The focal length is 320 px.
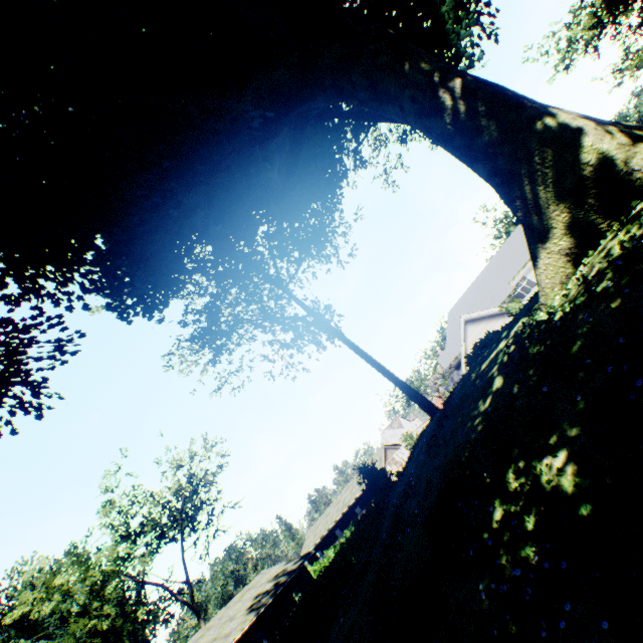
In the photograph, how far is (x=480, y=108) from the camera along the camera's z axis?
24.8 ft

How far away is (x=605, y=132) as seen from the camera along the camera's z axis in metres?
6.52

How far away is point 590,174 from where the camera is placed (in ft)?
21.5

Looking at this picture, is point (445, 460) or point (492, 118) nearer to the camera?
point (492, 118)

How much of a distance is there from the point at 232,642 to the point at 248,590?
877 centimetres

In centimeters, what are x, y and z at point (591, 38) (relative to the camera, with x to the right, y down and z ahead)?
(2191, -2297, 2611)

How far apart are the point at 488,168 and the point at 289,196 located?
56.5ft

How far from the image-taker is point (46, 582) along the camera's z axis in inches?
1256

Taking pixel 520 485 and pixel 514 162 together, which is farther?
pixel 514 162

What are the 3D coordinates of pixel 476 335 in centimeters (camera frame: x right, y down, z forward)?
(1607, 140, 3328)

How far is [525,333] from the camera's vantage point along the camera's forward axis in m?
7.58

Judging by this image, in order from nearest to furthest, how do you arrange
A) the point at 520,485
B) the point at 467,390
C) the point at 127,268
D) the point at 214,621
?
the point at 520,485 < the point at 467,390 < the point at 127,268 < the point at 214,621

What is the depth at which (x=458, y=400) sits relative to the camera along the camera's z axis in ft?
33.8

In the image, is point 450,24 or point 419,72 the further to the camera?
point 450,24

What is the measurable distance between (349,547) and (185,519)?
2504 cm

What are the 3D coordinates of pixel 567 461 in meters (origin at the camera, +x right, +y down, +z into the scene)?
(3.49, 1.99, 4.57)

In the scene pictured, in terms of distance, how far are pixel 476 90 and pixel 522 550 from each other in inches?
368

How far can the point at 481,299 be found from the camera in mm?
43688

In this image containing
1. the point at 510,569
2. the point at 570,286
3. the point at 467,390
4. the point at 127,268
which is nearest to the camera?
the point at 510,569

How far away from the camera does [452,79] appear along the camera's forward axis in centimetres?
798

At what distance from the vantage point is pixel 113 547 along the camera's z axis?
99.3 ft

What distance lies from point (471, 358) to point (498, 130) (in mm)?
11515

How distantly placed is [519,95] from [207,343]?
69.6ft
